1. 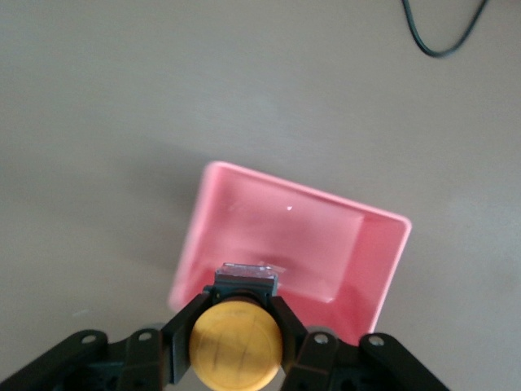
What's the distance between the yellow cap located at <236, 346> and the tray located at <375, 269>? Best guess: 6 in.
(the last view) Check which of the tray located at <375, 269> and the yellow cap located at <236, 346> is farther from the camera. The tray is more distant.
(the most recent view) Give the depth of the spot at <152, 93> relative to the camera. Around 11 in.
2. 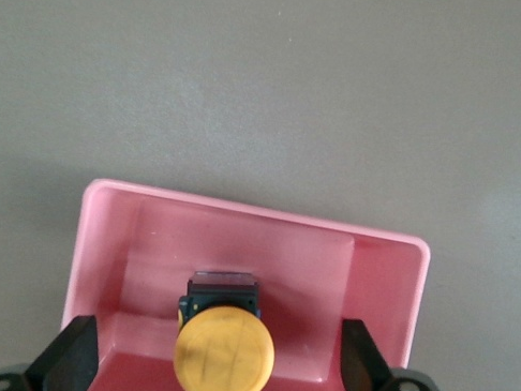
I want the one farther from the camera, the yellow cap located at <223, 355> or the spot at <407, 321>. The spot at <407, 321> sits farther back.
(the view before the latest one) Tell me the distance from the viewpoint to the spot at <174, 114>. It's 11 in away.
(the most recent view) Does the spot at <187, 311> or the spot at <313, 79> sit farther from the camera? The spot at <313, 79>, I'd say.
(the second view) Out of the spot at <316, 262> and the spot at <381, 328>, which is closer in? The spot at <381, 328> is closer.
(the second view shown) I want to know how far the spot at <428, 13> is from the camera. 10 in.
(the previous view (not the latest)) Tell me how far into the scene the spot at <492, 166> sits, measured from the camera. The depth is 11 in.
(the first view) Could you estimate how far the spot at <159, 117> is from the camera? Somewhere near 11 in.
